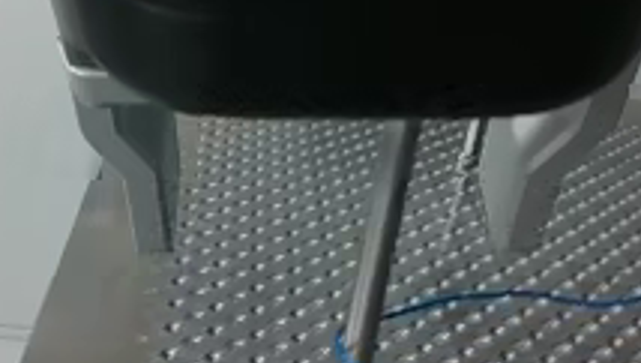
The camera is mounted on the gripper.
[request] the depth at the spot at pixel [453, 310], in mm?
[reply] Approximately 472mm.
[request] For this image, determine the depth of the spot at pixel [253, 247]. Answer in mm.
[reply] Roughly 500mm.
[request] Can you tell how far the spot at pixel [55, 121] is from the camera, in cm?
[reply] 128.2cm, roughly.
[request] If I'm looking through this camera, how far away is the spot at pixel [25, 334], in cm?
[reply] 144.3cm.
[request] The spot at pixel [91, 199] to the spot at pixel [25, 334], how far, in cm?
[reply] Best guess: 101.2cm.
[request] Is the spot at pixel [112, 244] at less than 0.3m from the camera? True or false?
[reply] False.
